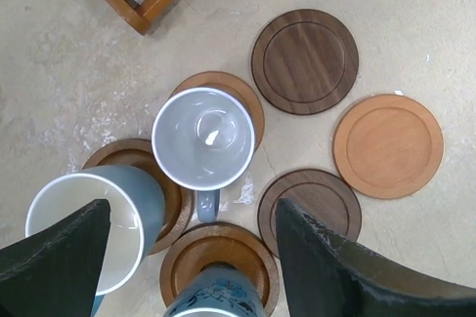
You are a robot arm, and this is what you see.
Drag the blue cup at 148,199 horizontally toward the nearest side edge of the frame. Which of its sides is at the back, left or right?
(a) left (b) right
(b)
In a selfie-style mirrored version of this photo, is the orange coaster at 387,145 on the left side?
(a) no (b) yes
(b)
